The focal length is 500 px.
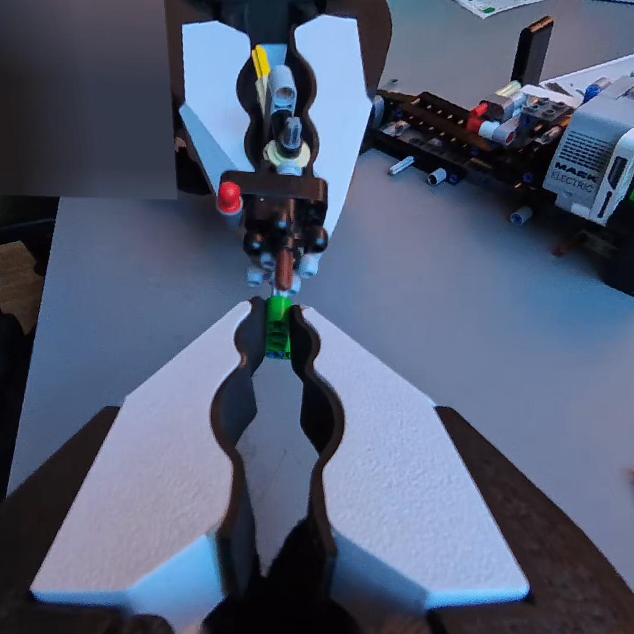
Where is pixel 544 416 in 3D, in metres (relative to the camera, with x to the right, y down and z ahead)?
(0.088, 0.040, 0.199)

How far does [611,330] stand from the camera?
224 mm

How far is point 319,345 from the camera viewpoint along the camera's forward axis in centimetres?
11.5

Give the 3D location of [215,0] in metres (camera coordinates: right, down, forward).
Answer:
(-0.040, -0.119, 0.200)

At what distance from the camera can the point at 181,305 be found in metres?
0.263

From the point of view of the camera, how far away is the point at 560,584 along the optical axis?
0.064m

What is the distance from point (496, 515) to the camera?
7.3cm

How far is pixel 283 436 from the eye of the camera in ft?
0.671

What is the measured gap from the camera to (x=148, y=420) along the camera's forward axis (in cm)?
8.8

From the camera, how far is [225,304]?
0.260 meters

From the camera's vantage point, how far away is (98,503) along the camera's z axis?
0.234 ft

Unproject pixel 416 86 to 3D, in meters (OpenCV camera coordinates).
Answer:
(0.070, -0.166, 0.388)
